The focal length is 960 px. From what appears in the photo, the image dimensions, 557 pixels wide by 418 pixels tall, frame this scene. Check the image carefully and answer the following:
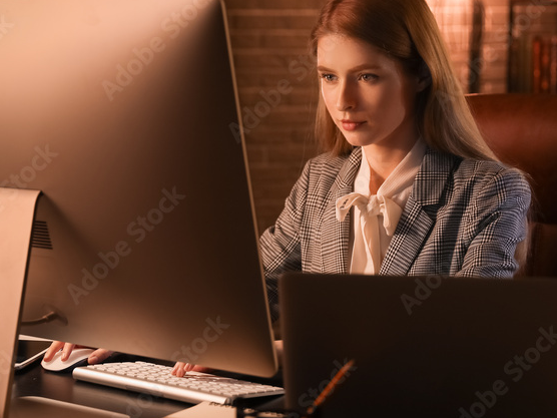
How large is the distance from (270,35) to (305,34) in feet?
0.50

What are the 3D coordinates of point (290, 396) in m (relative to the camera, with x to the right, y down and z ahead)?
(0.01, 0.18, 0.92)

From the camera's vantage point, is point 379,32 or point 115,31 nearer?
point 115,31

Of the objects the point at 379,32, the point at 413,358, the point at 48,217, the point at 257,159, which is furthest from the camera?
the point at 257,159

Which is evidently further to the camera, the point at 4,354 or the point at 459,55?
the point at 459,55

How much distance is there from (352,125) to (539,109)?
33cm

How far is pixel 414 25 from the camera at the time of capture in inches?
66.0

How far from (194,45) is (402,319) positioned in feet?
1.03

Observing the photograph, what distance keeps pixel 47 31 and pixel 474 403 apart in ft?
1.81

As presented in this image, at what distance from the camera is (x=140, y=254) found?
3.31ft

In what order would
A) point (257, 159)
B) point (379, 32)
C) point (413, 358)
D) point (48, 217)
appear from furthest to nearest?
point (257, 159), point (379, 32), point (48, 217), point (413, 358)

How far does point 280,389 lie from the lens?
121 cm

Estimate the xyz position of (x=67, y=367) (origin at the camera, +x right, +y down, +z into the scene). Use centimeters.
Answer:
(-29, 22, 132)

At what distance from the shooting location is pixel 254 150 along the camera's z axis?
4.26m

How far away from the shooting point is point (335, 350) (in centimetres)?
89

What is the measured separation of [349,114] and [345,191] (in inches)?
7.9

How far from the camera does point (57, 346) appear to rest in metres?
1.35

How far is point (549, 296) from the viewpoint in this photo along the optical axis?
2.77ft

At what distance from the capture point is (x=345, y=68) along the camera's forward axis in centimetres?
164

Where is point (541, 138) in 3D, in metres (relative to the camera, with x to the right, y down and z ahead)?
(0.44, -0.12, 1.65)

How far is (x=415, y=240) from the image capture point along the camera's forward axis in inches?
65.6

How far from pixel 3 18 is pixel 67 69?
0.31ft

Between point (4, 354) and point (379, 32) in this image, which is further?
point (379, 32)
